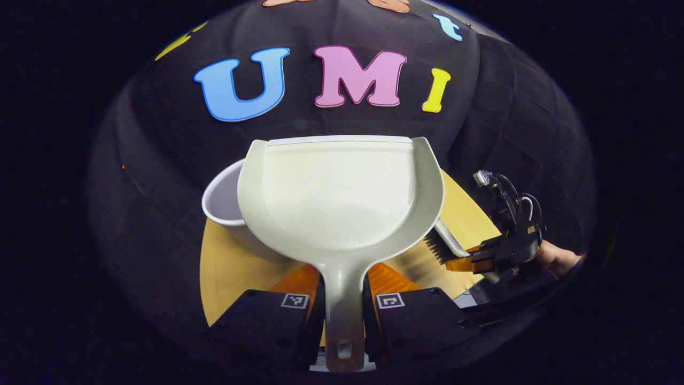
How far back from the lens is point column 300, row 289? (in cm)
8.6
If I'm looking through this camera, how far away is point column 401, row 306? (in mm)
61
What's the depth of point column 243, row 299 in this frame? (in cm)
6.0
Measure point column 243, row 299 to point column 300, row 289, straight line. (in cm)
3.6
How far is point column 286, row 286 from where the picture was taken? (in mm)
88
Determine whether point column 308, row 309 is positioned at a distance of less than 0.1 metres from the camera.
yes
